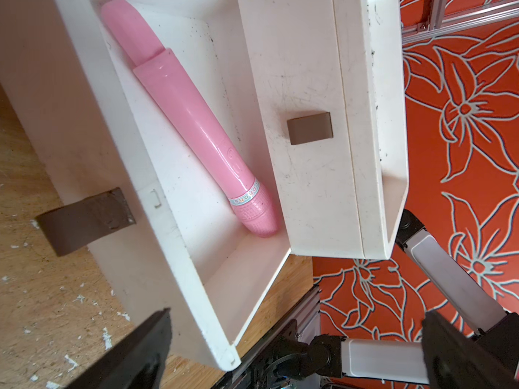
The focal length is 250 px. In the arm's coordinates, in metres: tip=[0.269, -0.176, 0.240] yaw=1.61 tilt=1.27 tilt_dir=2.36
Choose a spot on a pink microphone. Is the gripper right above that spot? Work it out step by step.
Pink microphone: pixel (191, 116)
Where the gripper would land: (6, 287)
Gap right in the image ≈ 0.045 m
Gap up in the image ≈ 0.124 m
Image right, in the arm's axes = (cos(yaw), sin(yaw)) = (cos(1.61), sin(1.61)) = (-0.039, 0.999)
Image up, in the arm's axes = (-sin(yaw), cos(yaw)) = (-0.999, -0.039)
Move = gap right * image right + gap up * image up = 0.045 * (-0.039, 0.999) + 0.124 * (-0.999, -0.039) = (-0.126, 0.040) m
Target = tip + move = (0.269, -0.176) + (-0.126, 0.040) = (0.143, -0.136) m
Length of the move = sqrt((-0.126)^2 + 0.040^2) = 0.132 m
Lined up (within 0.02 m)? 0.132 >= 0.02, so no
